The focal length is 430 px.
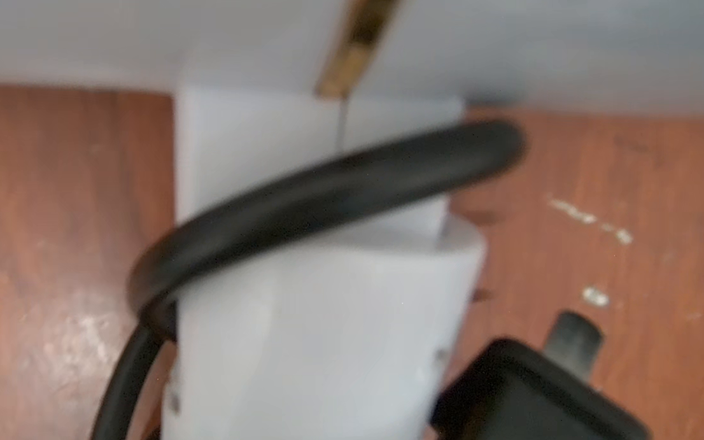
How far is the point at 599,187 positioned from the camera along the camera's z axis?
9.7 centimetres

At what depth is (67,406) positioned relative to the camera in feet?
0.250

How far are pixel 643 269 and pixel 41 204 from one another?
0.387ft

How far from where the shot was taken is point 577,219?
0.318 feet

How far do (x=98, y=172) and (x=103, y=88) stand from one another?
0.014 m

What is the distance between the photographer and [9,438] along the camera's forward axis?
0.074 m

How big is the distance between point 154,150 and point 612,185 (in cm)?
8.6

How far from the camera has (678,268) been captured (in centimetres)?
10.5

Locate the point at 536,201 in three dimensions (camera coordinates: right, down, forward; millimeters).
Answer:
(33, -3, 94)

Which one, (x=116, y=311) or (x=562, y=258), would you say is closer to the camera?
(x=116, y=311)

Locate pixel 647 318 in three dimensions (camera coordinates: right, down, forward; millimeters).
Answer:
(58, 19, 106)

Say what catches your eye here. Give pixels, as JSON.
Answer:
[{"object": "black cord", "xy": [279, 210]}, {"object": "plug", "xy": [529, 428]}]

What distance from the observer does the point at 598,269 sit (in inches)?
3.96

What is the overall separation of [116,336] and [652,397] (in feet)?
0.378

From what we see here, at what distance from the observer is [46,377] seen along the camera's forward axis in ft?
0.242

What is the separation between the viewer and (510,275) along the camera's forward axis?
3.77 inches
